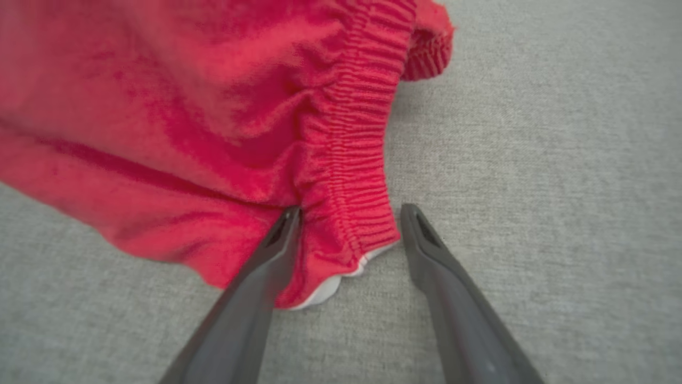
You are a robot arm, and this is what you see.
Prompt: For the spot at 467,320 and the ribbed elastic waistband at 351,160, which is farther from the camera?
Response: the ribbed elastic waistband at 351,160

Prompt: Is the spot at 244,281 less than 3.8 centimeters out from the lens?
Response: no

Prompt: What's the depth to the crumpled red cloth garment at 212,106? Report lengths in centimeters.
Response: about 8.5 centimeters

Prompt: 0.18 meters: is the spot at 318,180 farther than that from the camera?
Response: no

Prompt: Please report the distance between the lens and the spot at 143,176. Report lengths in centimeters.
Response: about 9.7 centimeters

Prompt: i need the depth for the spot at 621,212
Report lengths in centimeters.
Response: about 9.2 centimeters

